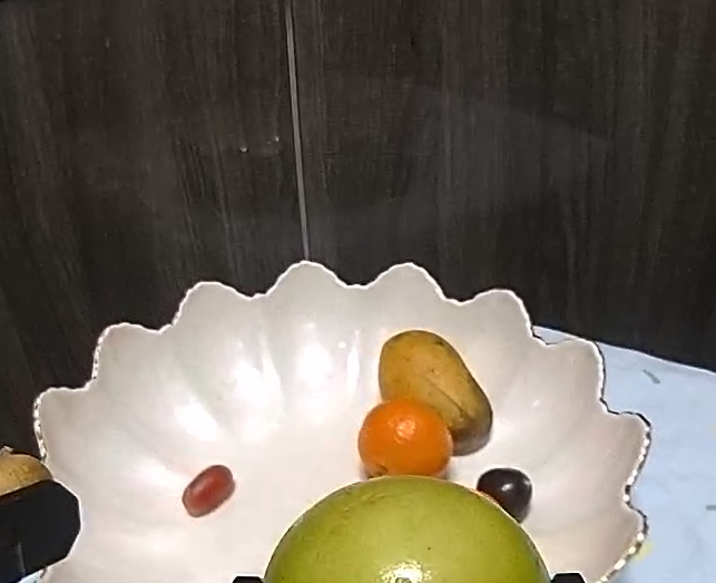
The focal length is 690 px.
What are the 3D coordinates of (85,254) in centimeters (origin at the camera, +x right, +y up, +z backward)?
(-21.9, 3.5, -52.4)

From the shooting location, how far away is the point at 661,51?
494 mm

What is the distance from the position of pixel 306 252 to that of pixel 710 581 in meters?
0.382

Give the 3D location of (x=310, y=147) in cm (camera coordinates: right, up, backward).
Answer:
(-3.6, 10.8, -50.7)

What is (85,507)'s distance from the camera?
0.969ft

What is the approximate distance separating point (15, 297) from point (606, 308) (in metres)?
0.524

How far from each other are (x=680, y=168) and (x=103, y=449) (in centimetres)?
50.0

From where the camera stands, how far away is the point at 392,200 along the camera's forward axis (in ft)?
1.756

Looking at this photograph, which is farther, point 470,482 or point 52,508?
point 470,482

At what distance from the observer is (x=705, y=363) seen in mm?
654

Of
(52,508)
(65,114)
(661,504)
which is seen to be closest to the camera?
(52,508)

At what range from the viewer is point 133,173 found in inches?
19.64

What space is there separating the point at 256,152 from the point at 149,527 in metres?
0.291

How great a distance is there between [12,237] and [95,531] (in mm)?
309

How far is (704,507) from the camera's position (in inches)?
12.42

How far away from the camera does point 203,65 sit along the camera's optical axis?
46.7 cm

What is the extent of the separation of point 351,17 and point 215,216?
182mm

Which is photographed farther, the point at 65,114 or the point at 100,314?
the point at 100,314

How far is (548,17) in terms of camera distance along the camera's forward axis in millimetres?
476

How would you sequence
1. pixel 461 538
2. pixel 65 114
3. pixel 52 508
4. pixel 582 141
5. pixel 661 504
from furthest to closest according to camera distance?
pixel 582 141 → pixel 65 114 → pixel 661 504 → pixel 52 508 → pixel 461 538

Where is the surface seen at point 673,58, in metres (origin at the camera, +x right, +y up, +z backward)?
(0.248, 0.199, -0.496)

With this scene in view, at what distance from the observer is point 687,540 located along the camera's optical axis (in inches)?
11.74

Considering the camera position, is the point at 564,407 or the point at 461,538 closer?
the point at 461,538
